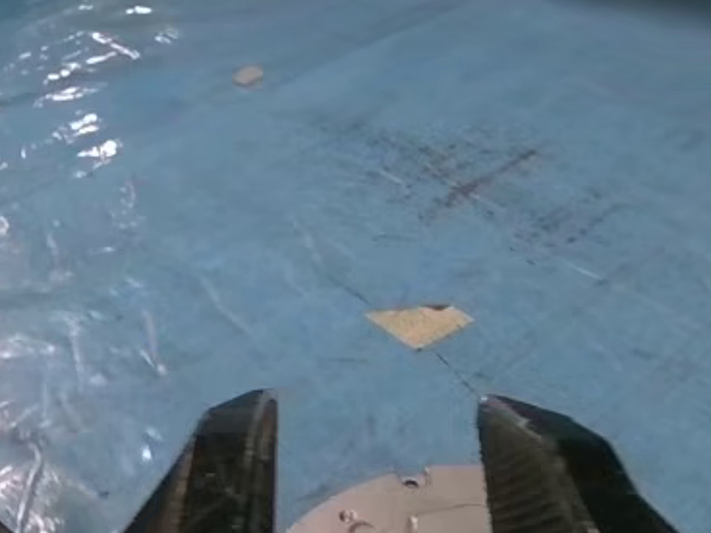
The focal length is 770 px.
Depth estimate for point (315, 78), please. (in centimeters)
Approx. 43.8 centimetres.
Depth estimate for point (31, 58), please. (in centimeters)
Approx. 53.0 centimetres.
Depth estimate for point (654, 112), please. (in centimeters)
Approx. 36.1 centimetres.
Depth estimate for point (563, 462), please. (in centimeters)
Approx. 7.9 centimetres.
Depth estimate for point (684, 275), please. (in centimeters)
Approx. 26.7 centimetres.
Depth estimate for point (383, 176), please. (in centimeters)
Approx. 34.1 centimetres.
What is the depth value of point (143, 0) in centimeters?
Approx. 59.7 centimetres.
